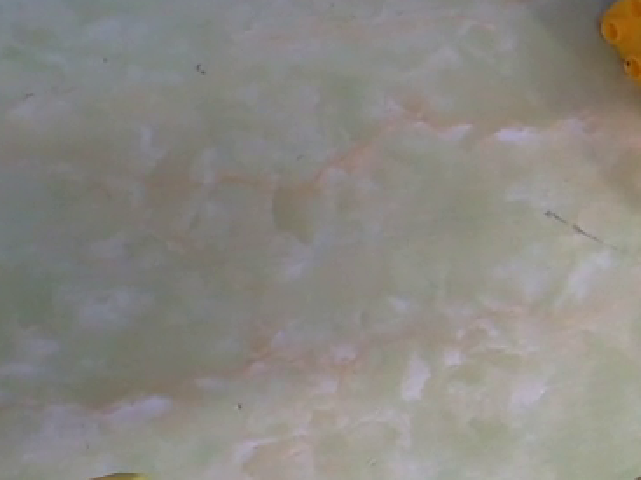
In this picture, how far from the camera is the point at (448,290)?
about 22.3 centimeters
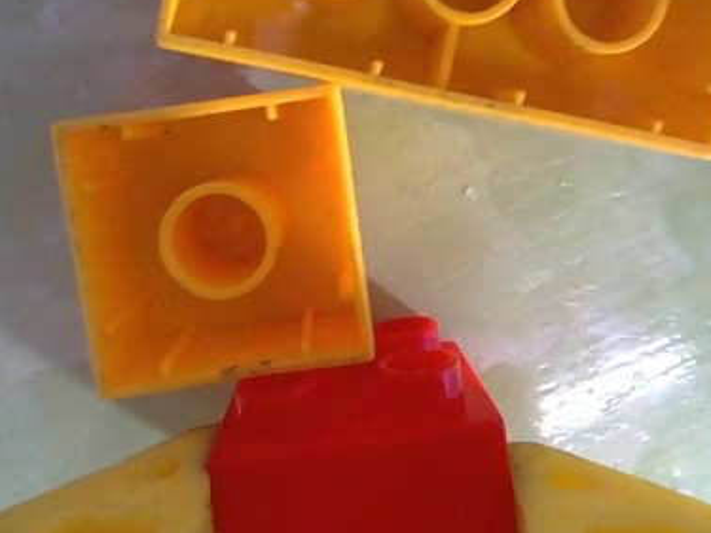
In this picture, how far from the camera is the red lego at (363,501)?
about 7.8 centimeters
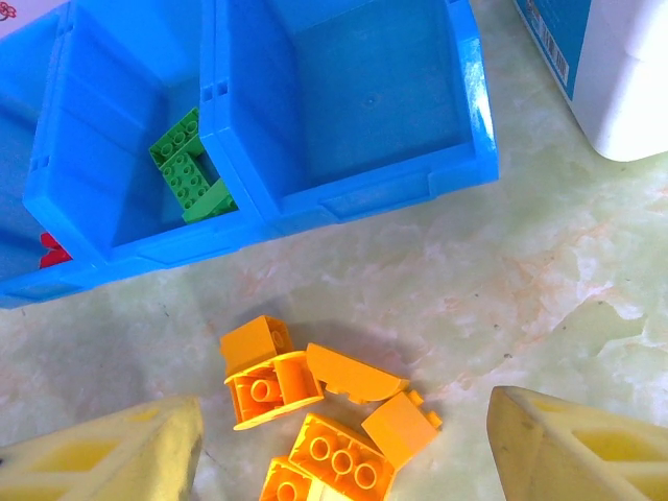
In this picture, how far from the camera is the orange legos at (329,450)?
about 24.7 centimeters
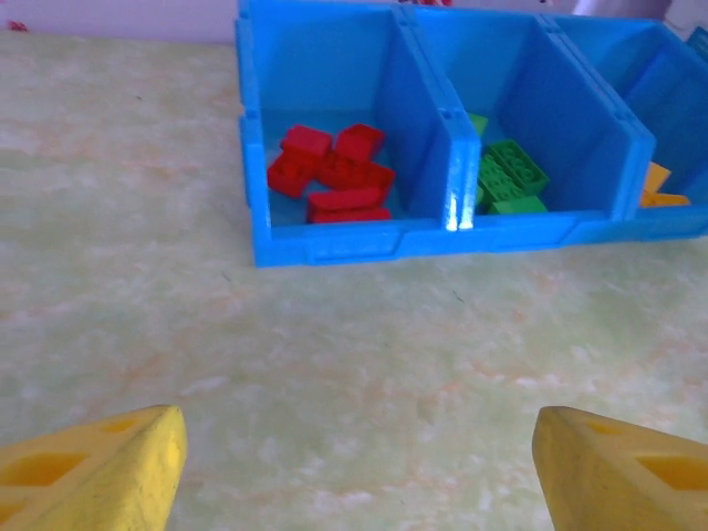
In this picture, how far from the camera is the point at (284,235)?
about 30.9 centimeters
